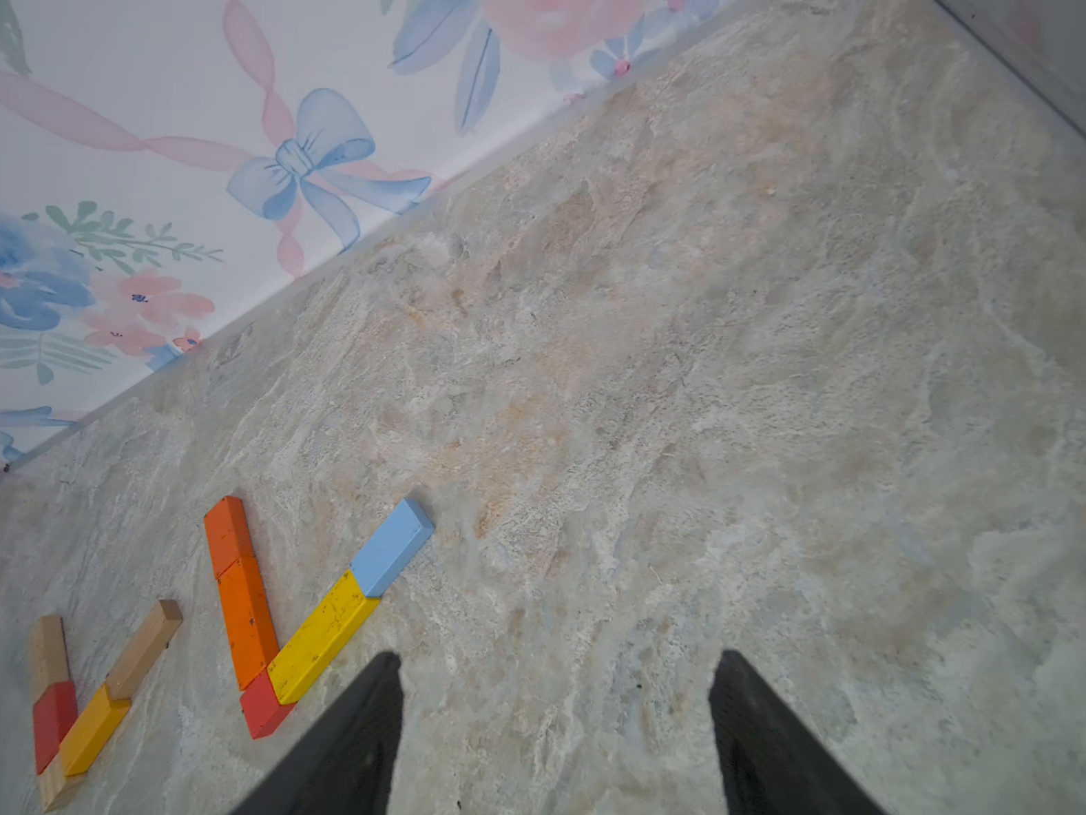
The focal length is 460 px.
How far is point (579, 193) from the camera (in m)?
0.374
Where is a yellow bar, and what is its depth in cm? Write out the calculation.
Position in the image: (345, 607)
Edges: (275, 692), (361, 589)
Size in the image = √((361 - 275)² + (692 - 589)²) = 134 px
True size ≈ 9.0 cm
Distance = focal length · true size / size in the image = 460 · 9.0 / 134 = 30.9 cm
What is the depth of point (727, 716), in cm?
8.9
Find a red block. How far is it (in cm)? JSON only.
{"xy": [56, 707], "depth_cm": 40.3}
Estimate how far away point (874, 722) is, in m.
0.208
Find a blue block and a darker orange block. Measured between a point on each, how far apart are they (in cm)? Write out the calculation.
Blue block: pixel (405, 532), depth ≈ 32.2 cm
Darker orange block: pixel (253, 641), depth ≈ 34.2 cm
Offset in the image plane ≈ 14.3 cm
Depth offset = 34.2 - 32.2 = 2.0 cm
Straight-line distance = √(offset in the image plane² + depth offset²) = √(14.3² + 2.0²) = 14.4 cm
